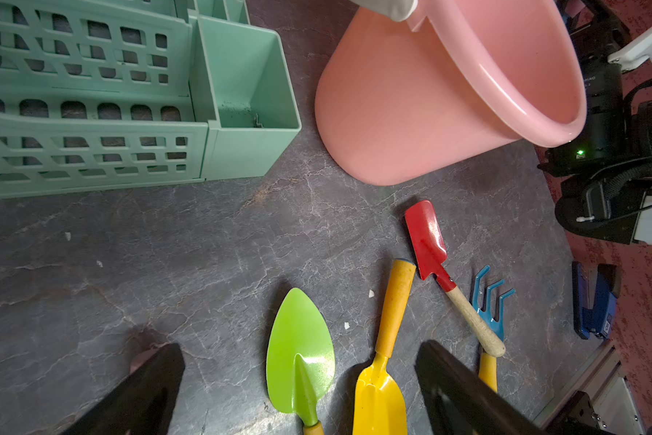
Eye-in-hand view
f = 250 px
### Does the red flat-bladed spade lie left or right of the jaws?
Right, judging by the image.

### Does the glossy yellow scoop lie left or right of the jaws?
Right, judging by the image.

### Does the pink bucket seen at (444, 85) lie left or right of the jaws?
Right, judging by the image.

### How much more must the gripper move forward for its fingers to be level with the glossy yellow scoop?
Roughly 85 mm ahead of the tips.

### To aim the TCP right at the glossy yellow scoop, is that up or down in the image?
Go down to aim at the glossy yellow scoop.

